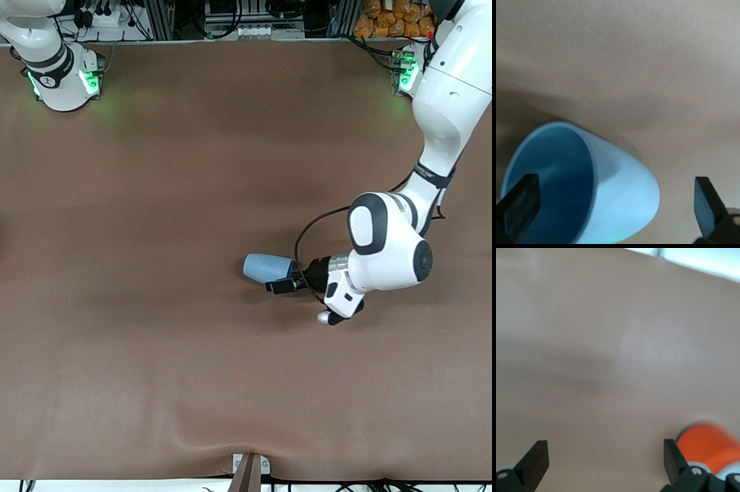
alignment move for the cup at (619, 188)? right: 0.0 in, then up: 0.1 in
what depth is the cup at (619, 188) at 6.4 in
